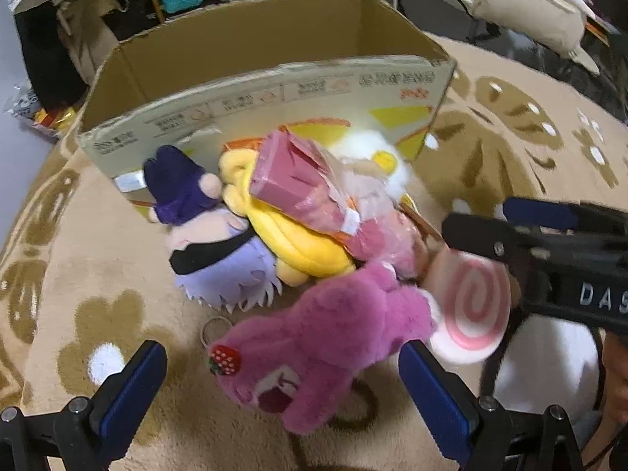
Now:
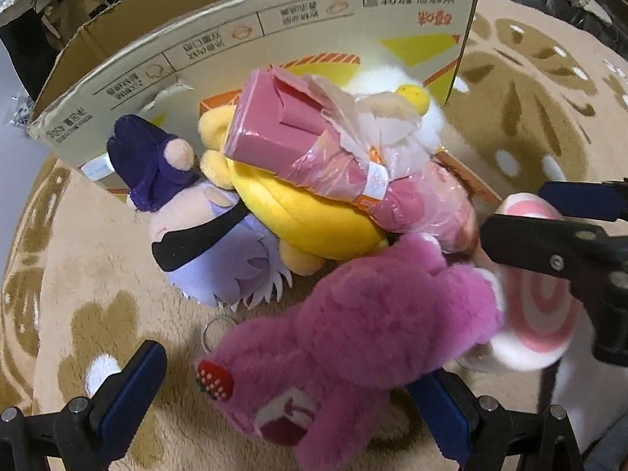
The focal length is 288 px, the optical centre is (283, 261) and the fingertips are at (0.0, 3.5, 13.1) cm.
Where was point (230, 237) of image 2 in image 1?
[239, 252]
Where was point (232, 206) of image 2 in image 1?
[244, 230]
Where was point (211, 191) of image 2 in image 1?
[229, 216]
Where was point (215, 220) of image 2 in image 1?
[231, 239]
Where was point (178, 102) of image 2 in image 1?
[207, 141]
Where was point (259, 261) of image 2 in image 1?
[259, 273]
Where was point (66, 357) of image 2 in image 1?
[68, 344]
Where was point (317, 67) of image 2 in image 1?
[318, 128]
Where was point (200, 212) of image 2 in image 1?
[218, 231]
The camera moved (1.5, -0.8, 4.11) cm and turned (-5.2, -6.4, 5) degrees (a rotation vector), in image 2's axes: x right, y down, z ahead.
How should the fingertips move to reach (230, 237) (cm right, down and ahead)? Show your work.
Match in image 1: (239, 252)
Lens distortion: small
With the camera's turn undone = (239, 252) rotated by (5.2, 6.4, -5) degrees = (270, 228)
Parallax in x = 270 - 230 = 40 px
Pixels from centre = 270 - 283 = -13 px
Depth = (focal length * move right - pixels from centre * move ahead) / parallax = (288 * 1.5 - (-13) * 4.11) / 40 = (432 - (-53.43)) / 40 = 485.43 / 40 = 12.1 cm
Right of the camera = (x - centre x) * depth / focal length = (230 - 283) * 12.1 / 288 = -2.2 cm
Down from the camera = (y - centre y) * depth / focal length = (237 - 261) * 12.1 / 288 = -1.0 cm
From the fingertips = (right, down, depth) - fingertips = (-2.2, -1.0, 12.1) - (0.0, 3.5, 13.1) = (-2.2, -4.5, -1.0) cm
Between the fingers? no
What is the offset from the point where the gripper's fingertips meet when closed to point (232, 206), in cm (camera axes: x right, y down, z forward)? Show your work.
Match in image 1: (244, 230)
Lens distortion: small
With the camera's turn undone = (244, 230) rotated by (5.2, 6.4, -5) degrees = (272, 206)
Parallax in x = 272 - 232 = 40 px
Pixels from centre = 272 - 283 = -11 px
Depth = (focal length * move right - pixels from centre * move ahead) / parallax = (288 * 1.5 - (-11) * 4.11) / 40 = (432 - (-45.21)) / 40 = 477.21 / 40 = 11.9 cm
Right of the camera = (x - centre x) * depth / focal length = (232 - 283) * 11.9 / 288 = -2.1 cm
Down from the camera = (y - centre y) * depth / focal length = (206 - 261) * 11.9 / 288 = -2.3 cm
From the fingertips = (right, down, depth) - fingertips = (-2.1, -2.3, 11.9) - (0.0, 3.5, 13.1) = (-2.1, -5.8, -1.2) cm
Between the fingers? no
